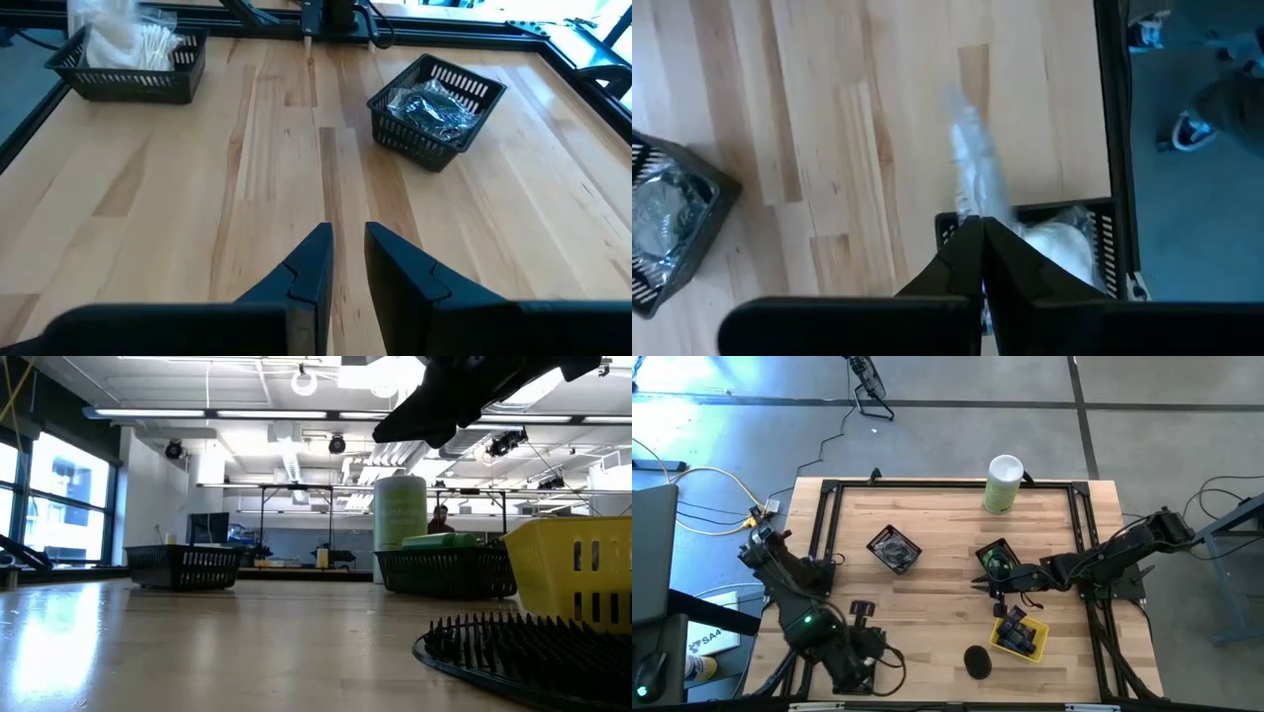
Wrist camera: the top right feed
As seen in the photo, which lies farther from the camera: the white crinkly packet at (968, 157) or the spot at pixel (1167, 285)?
spot at pixel (1167, 285)
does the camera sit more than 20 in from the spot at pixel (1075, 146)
No.
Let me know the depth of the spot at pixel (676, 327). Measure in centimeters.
36
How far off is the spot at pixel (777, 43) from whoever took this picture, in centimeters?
32
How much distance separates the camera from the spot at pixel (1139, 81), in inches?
41
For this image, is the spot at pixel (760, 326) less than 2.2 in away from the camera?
Yes.
